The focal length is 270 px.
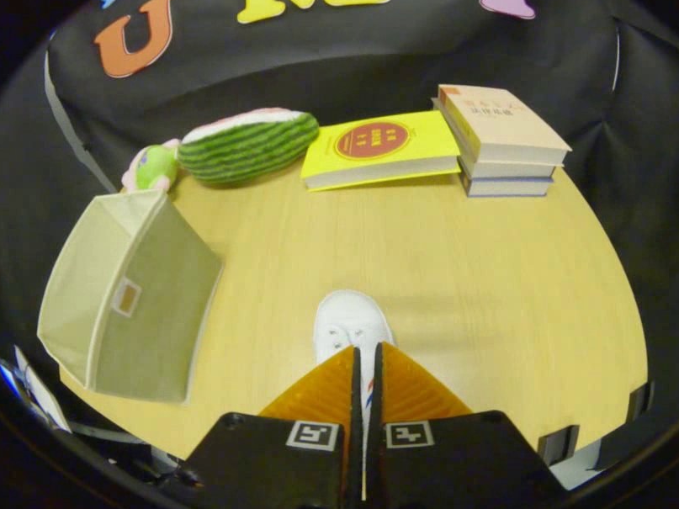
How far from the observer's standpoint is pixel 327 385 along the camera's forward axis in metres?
0.104

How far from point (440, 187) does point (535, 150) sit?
18.3cm

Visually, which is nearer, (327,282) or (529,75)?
(327,282)

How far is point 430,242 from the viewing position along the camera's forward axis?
363 millimetres

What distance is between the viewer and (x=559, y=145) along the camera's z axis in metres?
0.280

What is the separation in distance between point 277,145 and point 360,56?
339mm

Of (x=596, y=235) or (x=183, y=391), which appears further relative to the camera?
(x=596, y=235)

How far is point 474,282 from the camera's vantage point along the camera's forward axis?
1.030 ft

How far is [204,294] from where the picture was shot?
13.58 inches

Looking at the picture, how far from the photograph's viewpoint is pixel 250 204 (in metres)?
0.474

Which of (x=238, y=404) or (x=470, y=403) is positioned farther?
(x=238, y=404)

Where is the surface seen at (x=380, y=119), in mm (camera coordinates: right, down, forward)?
(78, -312, 481)

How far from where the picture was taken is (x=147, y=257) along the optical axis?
0.776 feet

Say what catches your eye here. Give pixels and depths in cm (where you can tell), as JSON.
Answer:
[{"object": "yellow book", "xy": [380, 150], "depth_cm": 42.0}, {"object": "wooden table", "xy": [477, 270], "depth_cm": 32.4}, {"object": "watermelon plush", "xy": [246, 145], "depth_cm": 41.6}, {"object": "green toy", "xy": [153, 169], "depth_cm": 44.3}, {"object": "beige storage box", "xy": [128, 299]}]

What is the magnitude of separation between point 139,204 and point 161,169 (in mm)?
282

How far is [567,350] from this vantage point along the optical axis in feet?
0.737

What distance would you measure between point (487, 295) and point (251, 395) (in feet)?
1.040

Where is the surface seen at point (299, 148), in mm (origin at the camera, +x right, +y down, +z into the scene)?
(-81, -229, 476)
